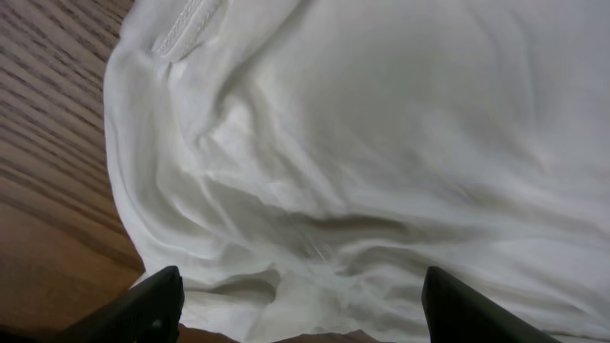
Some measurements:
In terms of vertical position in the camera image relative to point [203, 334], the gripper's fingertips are further up.
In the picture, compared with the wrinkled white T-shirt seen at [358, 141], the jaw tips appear lower.
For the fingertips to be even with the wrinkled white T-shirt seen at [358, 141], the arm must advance 7.4 centimeters.
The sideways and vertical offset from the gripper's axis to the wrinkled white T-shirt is 2.7 centimeters right and 1.8 centimeters up.
